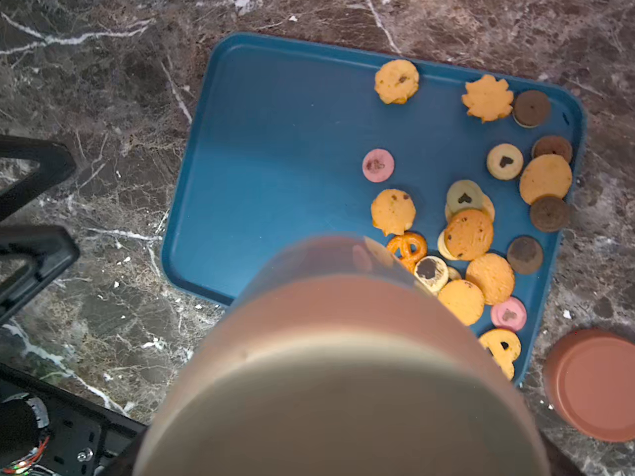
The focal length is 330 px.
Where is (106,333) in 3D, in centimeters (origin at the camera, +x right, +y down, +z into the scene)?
(-24.2, 10.3, 39.7)

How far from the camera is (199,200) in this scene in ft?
1.236

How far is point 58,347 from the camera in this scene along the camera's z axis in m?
0.409

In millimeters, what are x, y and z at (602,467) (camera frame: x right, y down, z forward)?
(248, 187, 273)

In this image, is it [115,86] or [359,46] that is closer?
[359,46]

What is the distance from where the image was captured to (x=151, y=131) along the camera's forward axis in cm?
40.1

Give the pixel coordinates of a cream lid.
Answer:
(338, 423)

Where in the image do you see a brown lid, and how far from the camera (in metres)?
[603, 384], 0.262 metres

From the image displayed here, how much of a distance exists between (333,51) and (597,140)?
0.265m

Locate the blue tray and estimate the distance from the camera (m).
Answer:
[277,150], 0.359 m

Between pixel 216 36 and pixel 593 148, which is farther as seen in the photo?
pixel 216 36

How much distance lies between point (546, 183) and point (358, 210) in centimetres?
16.9

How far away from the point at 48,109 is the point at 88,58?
0.260ft

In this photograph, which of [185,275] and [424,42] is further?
[185,275]

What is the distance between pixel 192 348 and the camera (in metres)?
0.371

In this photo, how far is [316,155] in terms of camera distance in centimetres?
34.8

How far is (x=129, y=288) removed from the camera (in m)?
0.393

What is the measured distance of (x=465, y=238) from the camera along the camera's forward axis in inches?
11.40

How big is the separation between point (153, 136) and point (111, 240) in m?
0.124

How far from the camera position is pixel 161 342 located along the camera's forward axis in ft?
1.246
